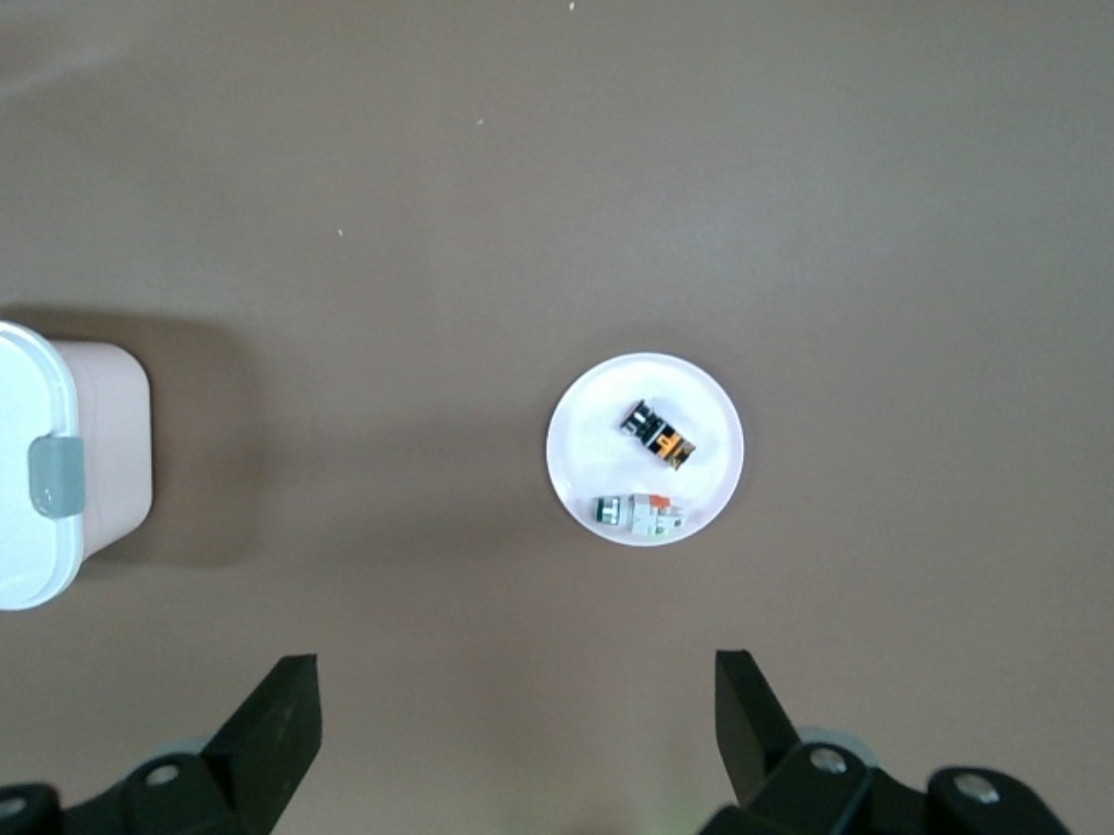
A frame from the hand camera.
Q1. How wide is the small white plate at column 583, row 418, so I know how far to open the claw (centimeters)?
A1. ~18.8 centimeters

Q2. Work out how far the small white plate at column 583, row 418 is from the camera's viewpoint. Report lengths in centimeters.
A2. ~65.2 centimeters

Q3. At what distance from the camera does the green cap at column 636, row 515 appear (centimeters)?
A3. ~63.1 centimeters

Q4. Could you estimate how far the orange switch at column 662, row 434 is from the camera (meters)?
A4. ~0.621 meters

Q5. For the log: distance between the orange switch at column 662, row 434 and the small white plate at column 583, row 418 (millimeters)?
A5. ~79 millimeters

